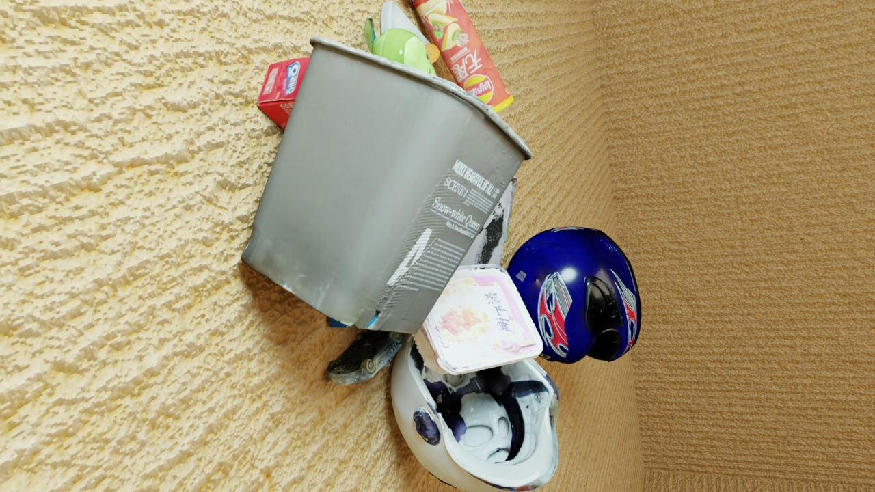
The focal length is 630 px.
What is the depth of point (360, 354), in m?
0.727
